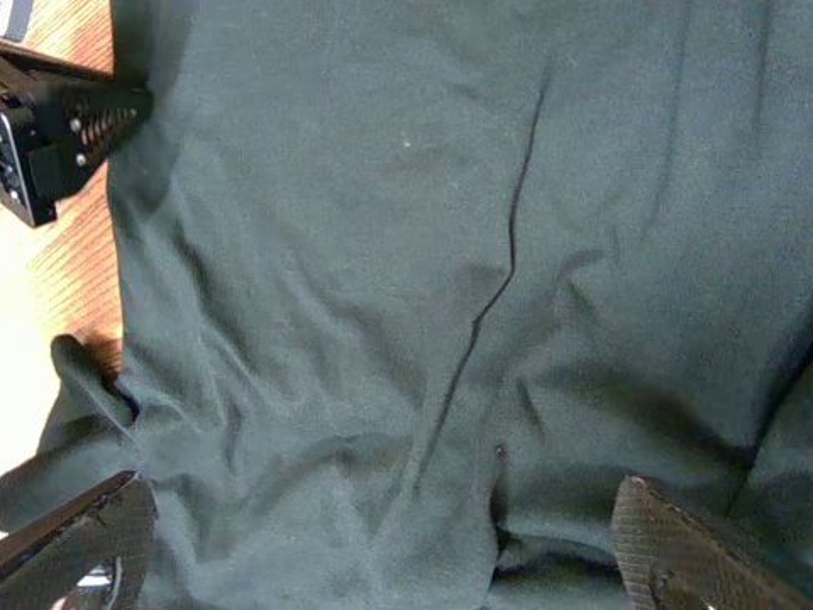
Q: Robot self-check: advance 0.1 metres in gripper direction; still short of the fabric @ (520,229)? Write 1 for yes and 0 for no.
A: 1
Q: Please say if the fabric @ (520,229) is on the left or right of the tool.
A: Right.
